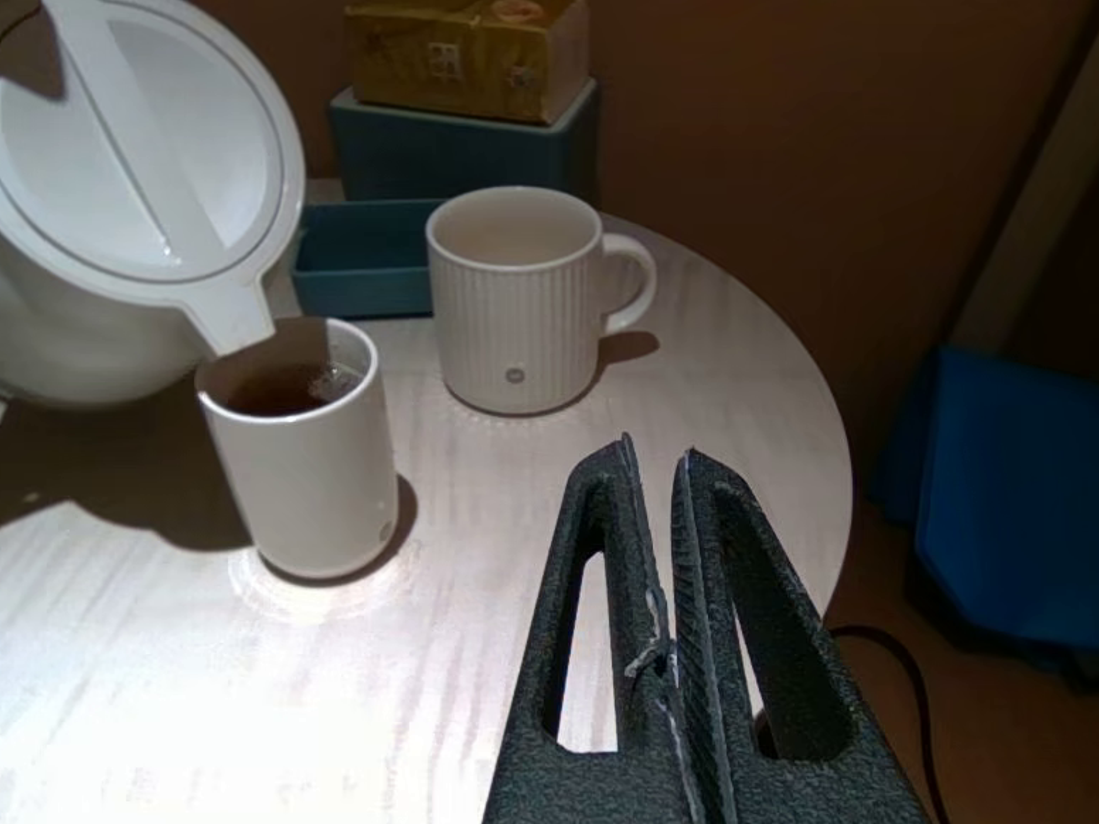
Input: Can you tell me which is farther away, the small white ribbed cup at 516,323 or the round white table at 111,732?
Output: The small white ribbed cup is the farther one.
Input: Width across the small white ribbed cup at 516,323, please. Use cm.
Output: Around 12.3 centimetres, I'd say.
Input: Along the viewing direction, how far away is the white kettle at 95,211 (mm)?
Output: 286 millimetres from the camera.
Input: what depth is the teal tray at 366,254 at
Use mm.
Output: Looks like 590 millimetres.
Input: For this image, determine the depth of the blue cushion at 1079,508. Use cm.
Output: Roughly 70.7 centimetres from the viewpoint.
